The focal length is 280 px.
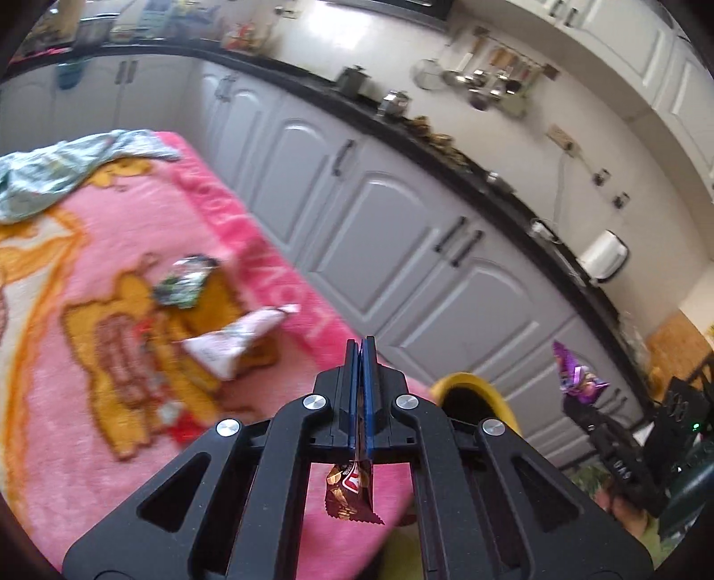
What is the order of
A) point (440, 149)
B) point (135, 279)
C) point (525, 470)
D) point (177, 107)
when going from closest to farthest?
point (525, 470) → point (135, 279) → point (440, 149) → point (177, 107)

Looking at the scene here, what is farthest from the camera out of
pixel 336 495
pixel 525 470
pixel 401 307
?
pixel 401 307

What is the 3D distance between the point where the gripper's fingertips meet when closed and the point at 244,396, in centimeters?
14.7

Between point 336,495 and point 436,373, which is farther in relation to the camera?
point 436,373

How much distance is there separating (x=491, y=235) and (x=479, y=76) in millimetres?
855

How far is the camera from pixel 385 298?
2.911 feet

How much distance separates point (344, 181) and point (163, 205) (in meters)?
0.591

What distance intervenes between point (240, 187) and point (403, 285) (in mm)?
805

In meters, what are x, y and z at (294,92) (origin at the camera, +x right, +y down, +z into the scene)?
(-0.215, -0.661, 0.766)

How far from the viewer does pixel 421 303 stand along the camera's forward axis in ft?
2.709

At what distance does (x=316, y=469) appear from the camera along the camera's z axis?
19.8cm

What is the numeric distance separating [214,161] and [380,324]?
3.536 ft

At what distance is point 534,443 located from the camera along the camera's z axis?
0.753 m

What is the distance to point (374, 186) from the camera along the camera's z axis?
2.521 feet

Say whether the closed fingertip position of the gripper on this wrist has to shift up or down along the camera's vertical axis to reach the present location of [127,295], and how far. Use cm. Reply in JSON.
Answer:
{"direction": "up", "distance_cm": 2.3}

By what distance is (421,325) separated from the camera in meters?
0.849

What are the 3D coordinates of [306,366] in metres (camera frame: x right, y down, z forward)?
(-0.052, 0.086, 0.273)

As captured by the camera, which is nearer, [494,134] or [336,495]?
[336,495]

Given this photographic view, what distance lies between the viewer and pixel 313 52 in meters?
1.194

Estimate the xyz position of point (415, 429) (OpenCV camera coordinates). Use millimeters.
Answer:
(17, 42, 71)

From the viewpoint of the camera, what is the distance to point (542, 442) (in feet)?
2.405

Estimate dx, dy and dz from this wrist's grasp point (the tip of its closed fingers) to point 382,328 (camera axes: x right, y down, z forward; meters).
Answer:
(0.089, 0.117, 0.804)

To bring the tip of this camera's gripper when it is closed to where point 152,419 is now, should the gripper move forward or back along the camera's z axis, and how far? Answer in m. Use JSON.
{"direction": "forward", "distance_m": 0.023}

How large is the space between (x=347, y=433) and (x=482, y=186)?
966 millimetres

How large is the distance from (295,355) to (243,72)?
1201 mm

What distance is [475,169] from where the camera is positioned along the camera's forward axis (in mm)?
1014

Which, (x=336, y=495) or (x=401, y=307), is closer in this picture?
(x=336, y=495)
